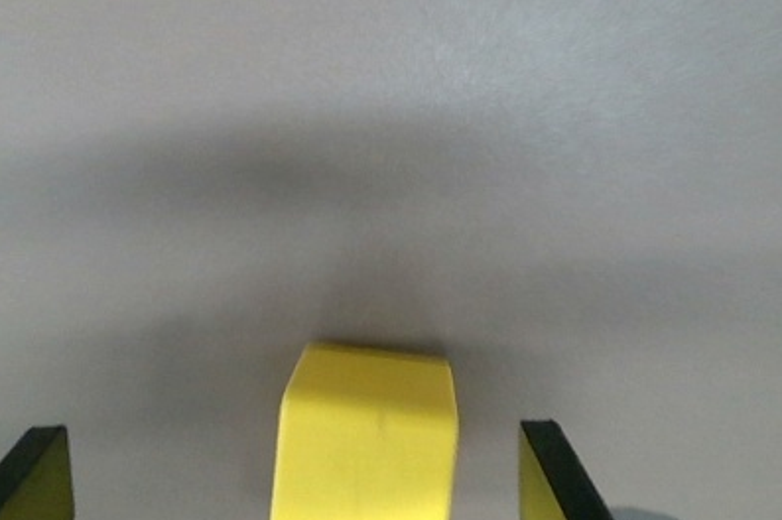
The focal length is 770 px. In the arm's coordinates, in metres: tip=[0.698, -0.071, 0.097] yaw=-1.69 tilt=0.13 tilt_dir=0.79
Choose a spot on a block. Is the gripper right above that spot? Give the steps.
Block: pixel (369, 489)
Spot straight below the gripper: (340, 323)
Offset right in the picture ≈ 0.012 m
Offset up in the picture ≈ -0.035 m
Picture right, in the arm's axes = (cos(yaw), sin(yaw)) = (cos(-1.69), sin(-1.69)) = (-0.119, -0.993)
Picture up, in the arm's axes = (-sin(yaw), cos(yaw)) = (0.993, -0.119)
Move = offset right × picture right + offset up × picture up = 0.012 × (-0.119, -0.993) + (-0.035) × (0.993, -0.119) = (-0.036, -0.008) m
New position = tip + move = (0.698, -0.071) + (-0.036, -0.008) = (0.662, -0.079) m
Length of the move = √((-0.036)² + (-0.008)²) = 0.037 m
Lined up (within 0.02 m)? 0.037 ≥ 0.02, so no
